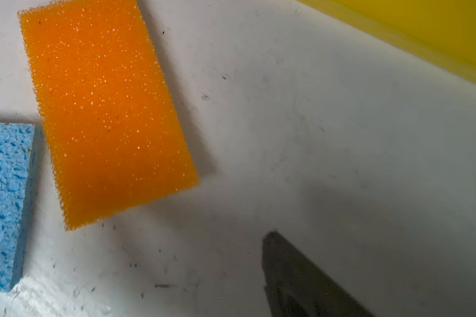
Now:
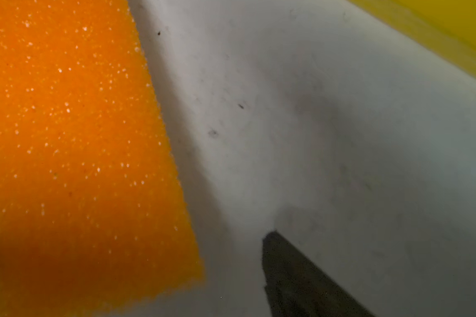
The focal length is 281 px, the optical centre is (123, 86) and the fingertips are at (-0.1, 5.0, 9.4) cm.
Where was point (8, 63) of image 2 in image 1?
[66, 54]
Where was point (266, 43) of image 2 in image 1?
[240, 34]
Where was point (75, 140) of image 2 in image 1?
[110, 99]
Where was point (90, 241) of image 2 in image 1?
[122, 160]
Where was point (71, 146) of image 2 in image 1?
[108, 102]
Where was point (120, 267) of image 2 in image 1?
[142, 178]
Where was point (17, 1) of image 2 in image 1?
[70, 15]
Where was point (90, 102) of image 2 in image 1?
[119, 75]
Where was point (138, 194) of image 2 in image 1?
[152, 130]
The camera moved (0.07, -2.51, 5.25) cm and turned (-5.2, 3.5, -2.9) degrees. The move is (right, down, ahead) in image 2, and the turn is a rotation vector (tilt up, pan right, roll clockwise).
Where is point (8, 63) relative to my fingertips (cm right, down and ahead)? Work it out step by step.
Same point in image 1: (66, 54)
Lens distortion: small
With the camera's turn undone = (66, 54) rotated by (5.2, -3.5, 2.9) degrees = (49, 24)
Parallax in x = 49 − 8 = 41 px
Pixels from centre = 49 − 123 = -74 px
Depth = (focal length × move right − pixels from centre × move ahead) ÷ parallax = (281 × 0.07 − (-74) × 5.25) ÷ 41 = (19.67 − (-388.5)) ÷ 41 = 408.17 ÷ 41 = 10.0 cm
Right of the camera = (x − centre x) × depth ÷ focal length = (8 − 123) × 10.0 ÷ 281 = -4.1 cm
Down from the camera = (y − centre y) × depth ÷ focal length = (63 − 86) × 10.0 ÷ 281 = -0.8 cm
Offset = (right, down, depth) − fingertips = (-4.1, -0.8, 10.0) − (-0.1, 5.0, 9.4) = (-4.0, -5.8, 0.6) cm
Is that point where the fingertips would close? no
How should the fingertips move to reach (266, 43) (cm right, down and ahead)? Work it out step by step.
Same point in image 1: (240, 34)
Lens distortion: small
With the camera's turn undone = (240, 34) rotated by (5.2, -3.5, 2.9) degrees = (226, 14)
Parallax in x = 226 − 266 = -40 px
Pixels from centre = 226 − 123 = 103 px
Depth = (focal length × move right − pixels from centre × move ahead) ÷ parallax = (281 × 0.07 − 103 × 5.25) ÷ (-40) = (19.67 − 540.75) ÷ (-40) = -521.08 ÷ (-40) = 13.0 cm
Right of the camera = (x − centre x) × depth ÷ focal length = (266 − 123) × 13.0 ÷ 281 = 6.6 cm
Down from the camera = (y − centre y) × depth ÷ focal length = (43 − 86) × 13.0 ÷ 281 = -2.0 cm
Offset = (right, down, depth) − fingertips = (6.6, -2.0, 13.0) − (-0.1, 5.0, 9.4) = (6.7, -7.0, 3.6) cm
Is that point where the fingertips would close? no
